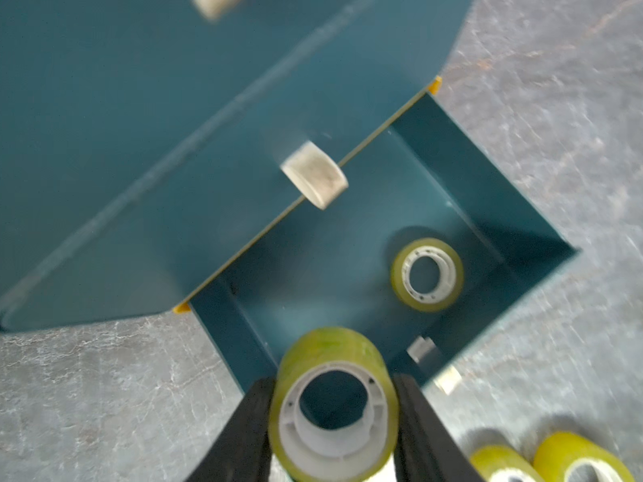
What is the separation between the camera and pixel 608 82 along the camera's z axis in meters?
0.213

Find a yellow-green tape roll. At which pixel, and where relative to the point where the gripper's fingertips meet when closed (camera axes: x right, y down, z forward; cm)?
[326, 350], offset (-0.1, -1.8, -1.3)

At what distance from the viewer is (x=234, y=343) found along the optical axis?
0.169 metres

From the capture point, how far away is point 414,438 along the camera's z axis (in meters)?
0.066

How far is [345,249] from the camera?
0.210 meters

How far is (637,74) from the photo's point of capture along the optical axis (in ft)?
0.695

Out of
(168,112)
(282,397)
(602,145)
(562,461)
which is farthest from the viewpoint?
(602,145)

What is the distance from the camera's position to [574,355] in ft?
0.607

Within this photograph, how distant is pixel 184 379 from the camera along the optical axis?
210 mm

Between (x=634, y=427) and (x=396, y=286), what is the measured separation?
0.576ft

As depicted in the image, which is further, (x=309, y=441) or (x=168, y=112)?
(x=309, y=441)

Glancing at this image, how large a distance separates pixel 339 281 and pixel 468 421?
12.6 cm

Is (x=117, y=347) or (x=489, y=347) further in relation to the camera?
(x=117, y=347)

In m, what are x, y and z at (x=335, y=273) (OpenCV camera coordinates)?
(0.011, 0.023, 0.209)

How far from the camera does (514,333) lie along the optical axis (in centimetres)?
19.2

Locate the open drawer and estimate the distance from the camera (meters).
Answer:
(481,195), 0.176 meters

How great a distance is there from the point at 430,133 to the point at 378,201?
5.8 cm

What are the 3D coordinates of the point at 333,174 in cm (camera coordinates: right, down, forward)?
(0.5, -2.3, 9.9)
